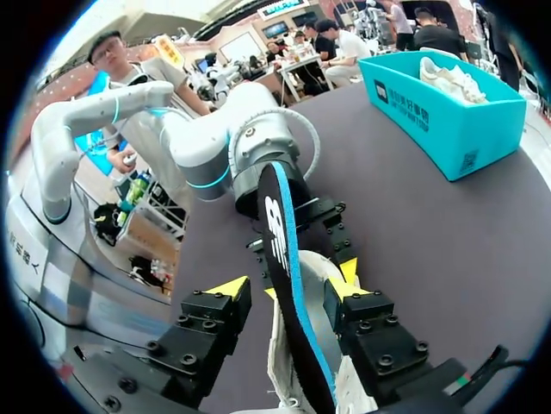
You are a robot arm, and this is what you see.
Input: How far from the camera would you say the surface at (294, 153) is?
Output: 248 millimeters
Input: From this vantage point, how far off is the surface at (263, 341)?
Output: 216 millimeters
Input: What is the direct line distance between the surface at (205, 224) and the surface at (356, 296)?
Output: 450 millimeters
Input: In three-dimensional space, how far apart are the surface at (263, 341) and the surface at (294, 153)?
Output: 279 millimeters
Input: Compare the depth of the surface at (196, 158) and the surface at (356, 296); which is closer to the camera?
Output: The surface at (356, 296)
